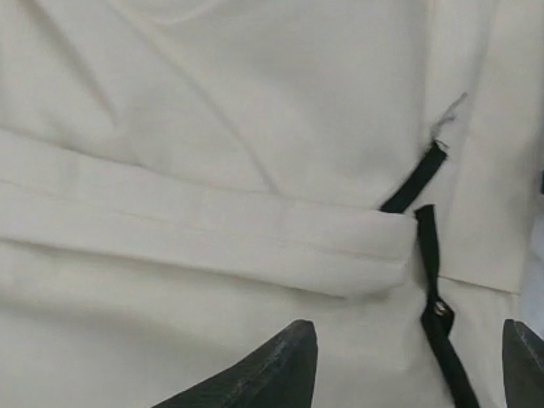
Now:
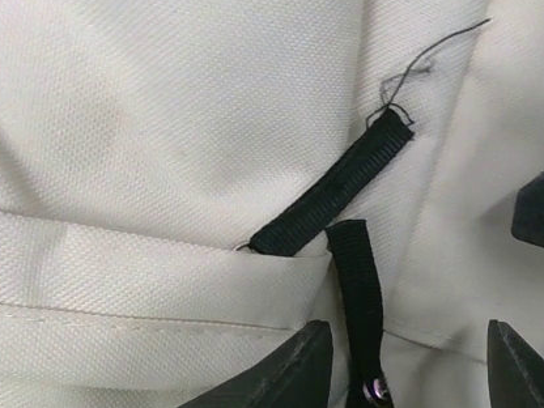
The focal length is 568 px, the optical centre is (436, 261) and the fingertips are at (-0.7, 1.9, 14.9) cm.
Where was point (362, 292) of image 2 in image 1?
[426, 244]
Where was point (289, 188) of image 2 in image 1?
[395, 181]
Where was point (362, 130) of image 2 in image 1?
[424, 153]
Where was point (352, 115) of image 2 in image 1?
[419, 146]
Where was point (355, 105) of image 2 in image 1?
[419, 140]
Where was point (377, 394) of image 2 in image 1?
[440, 309]
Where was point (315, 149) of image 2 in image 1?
[405, 162]
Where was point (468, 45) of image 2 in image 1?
[469, 106]
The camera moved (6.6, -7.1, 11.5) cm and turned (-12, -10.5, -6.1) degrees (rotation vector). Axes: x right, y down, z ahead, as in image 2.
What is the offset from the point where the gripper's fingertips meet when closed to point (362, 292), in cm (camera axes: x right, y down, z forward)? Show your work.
Match in image 1: (426, 244)
Lens distortion: small
Corrected for the turn = (426, 244) rotated by (12, 10.5, 6.1) degrees = (541, 126)
Disparity in x = 541 - 362 = 179 px
Pixels from centre = 541 - 436 = 105 px
Depth = (focal length · move right - pixels from centre · move ahead) / disparity = (568 · 6.6 - 105 · 11.5) / 179 = (3748.8 - 1207.5) / 179 = 2541.3 / 179 = 14.2 cm
Right of the camera = (x - centre x) · depth / focal length = (362 - 436) · 14.2 / 568 = -1.8 cm
Down from the camera = (y - centre y) · depth / focal length = (292 - 261) · 14.2 / 568 = 0.8 cm
From the fingertips = (right, down, depth) - fingertips = (-1.8, 0.8, 14.2) - (-0.7, 1.9, 14.9) = (-1.1, -1.1, -0.7) cm
Is that point where the fingertips would close? maybe
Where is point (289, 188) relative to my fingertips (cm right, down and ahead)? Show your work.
Match in image 1: (395, 181)
Lens distortion: small
Corrected for the turn = (395, 181) rotated by (12, 10.5, 6.1) degrees = (516, 55)
Disparity in x = 516 - 289 = 227 px
Pixels from centre = 516 - 436 = 80 px
Depth = (focal length · move right - pixels from centre · move ahead) / disparity = (568 · 6.6 - 80 · 11.5) / 227 = (3748.8 - 920) / 227 = 2828.8 / 227 = 12.5 cm
Right of the camera = (x - centre x) · depth / focal length = (289 - 436) · 12.5 / 568 = -3.2 cm
Down from the camera = (y - centre y) · depth / focal length = (188 - 261) · 12.5 / 568 = -1.6 cm
From the fingertips = (right, down, depth) - fingertips = (-3.2, -1.6, 12.5) - (-0.7, 1.9, 14.9) = (-2.5, -3.5, -2.4) cm
Is that point where the fingertips would close? no
